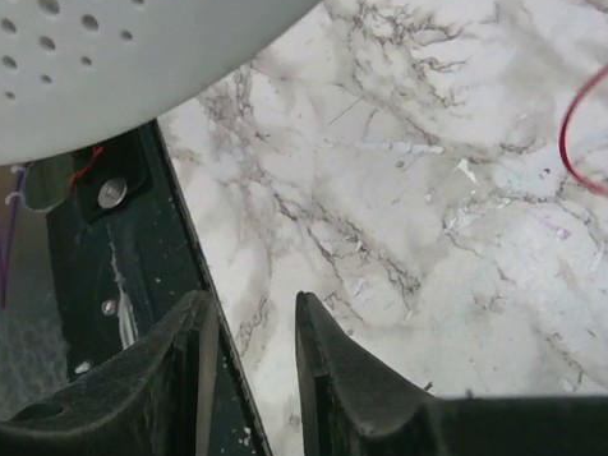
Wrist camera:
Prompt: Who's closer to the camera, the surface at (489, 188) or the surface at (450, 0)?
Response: The surface at (489, 188) is closest.

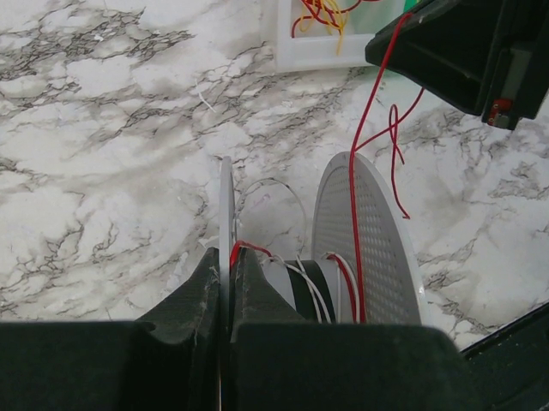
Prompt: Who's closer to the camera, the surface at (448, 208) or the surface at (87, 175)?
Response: The surface at (87, 175) is closest.

